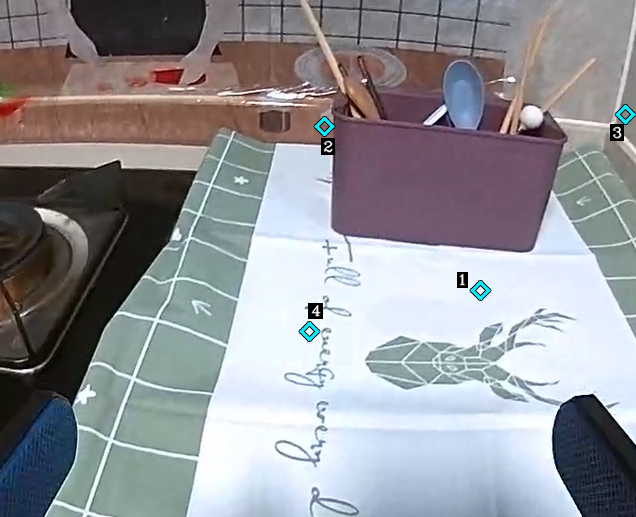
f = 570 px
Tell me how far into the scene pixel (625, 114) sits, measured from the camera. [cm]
56.1 centimeters
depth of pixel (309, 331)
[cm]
38.5 centimeters
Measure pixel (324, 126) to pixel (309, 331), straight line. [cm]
28.9 centimeters
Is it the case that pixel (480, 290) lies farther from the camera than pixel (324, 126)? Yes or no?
No
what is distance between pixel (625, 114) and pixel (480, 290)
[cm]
32.3 centimeters
